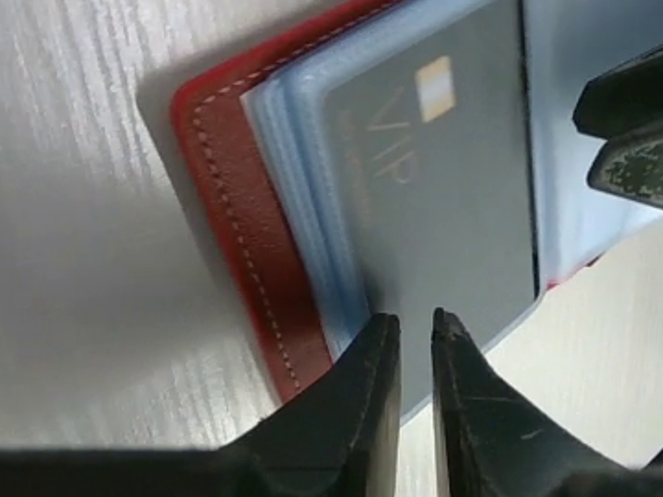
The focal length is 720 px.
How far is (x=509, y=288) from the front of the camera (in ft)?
0.581

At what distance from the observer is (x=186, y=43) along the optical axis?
114 mm

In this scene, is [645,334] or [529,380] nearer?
[529,380]

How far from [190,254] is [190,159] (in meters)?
0.018

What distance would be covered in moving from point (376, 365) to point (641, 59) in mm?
95

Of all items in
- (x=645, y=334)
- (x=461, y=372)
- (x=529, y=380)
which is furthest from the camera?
(x=645, y=334)

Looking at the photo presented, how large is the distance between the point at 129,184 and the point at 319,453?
0.058 metres

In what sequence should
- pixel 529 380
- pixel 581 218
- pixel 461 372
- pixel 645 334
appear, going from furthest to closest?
1. pixel 645 334
2. pixel 529 380
3. pixel 581 218
4. pixel 461 372

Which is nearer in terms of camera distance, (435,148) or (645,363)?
(435,148)

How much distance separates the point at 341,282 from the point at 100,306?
45mm

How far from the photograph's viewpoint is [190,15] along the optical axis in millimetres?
113

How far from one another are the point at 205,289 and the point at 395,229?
3.9 cm

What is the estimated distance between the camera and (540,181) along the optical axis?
0.168m

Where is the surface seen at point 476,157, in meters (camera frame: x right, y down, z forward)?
(0.031, -0.019, 0.150)

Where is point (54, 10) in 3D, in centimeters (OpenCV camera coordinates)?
(-3.7, -3.2, 10.1)

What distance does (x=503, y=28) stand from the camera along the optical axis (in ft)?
0.463

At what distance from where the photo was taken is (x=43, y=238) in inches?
4.36

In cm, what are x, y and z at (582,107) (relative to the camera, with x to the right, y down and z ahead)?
(5.8, -3.3, 16.1)

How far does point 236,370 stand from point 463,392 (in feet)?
0.193

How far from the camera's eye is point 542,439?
0.081 metres

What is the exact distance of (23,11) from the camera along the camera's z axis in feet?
0.322

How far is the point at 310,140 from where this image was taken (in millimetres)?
123
